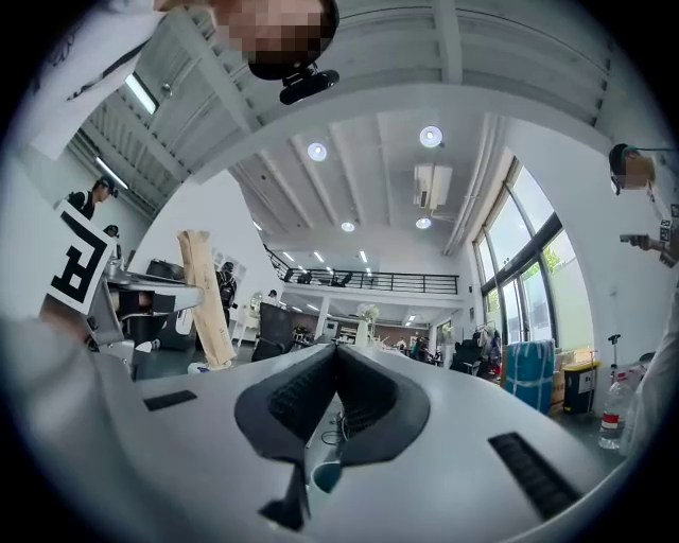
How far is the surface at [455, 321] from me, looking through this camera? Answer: Roughly 4.80 metres.
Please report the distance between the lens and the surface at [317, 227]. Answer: About 7.42 metres.
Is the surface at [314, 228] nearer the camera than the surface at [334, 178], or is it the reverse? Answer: The surface at [334, 178], I think.
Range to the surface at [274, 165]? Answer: Depth: 4.84 metres.
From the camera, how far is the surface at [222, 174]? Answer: 2.68 metres or so.
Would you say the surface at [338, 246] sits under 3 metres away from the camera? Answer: no
